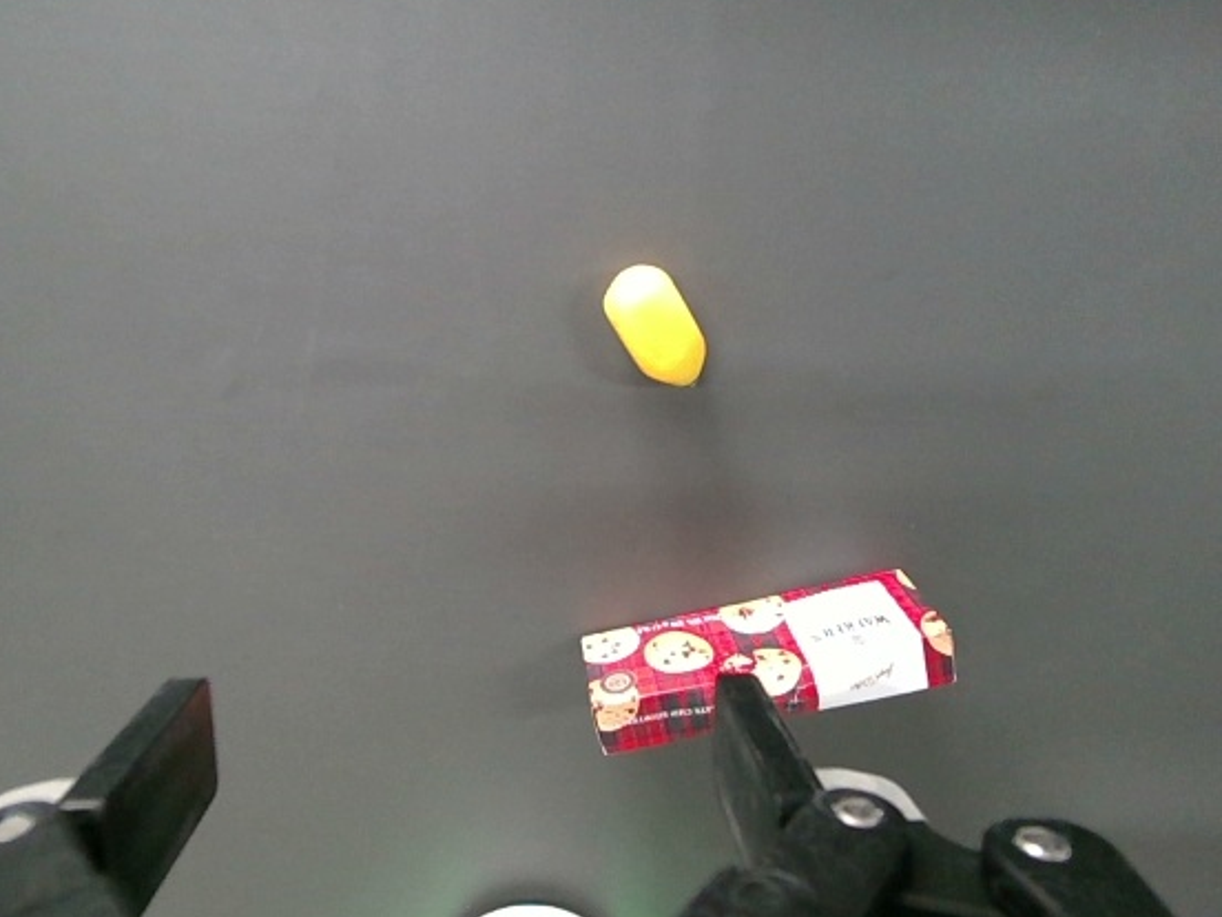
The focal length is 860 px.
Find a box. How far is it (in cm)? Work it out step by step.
Pixel: (851, 641)
Edges: (590, 695), (943, 621)
Apparent span = sqrt((943 - 590)**2 + (695 - 621)**2) = 361 px
Physical span ~ 26.2 cm
Depth = focal length * physical span / apparent span = 860 * 26.2 / 361 = 62.4 cm
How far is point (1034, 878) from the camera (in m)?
0.085
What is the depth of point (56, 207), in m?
0.558
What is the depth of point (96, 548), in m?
0.612
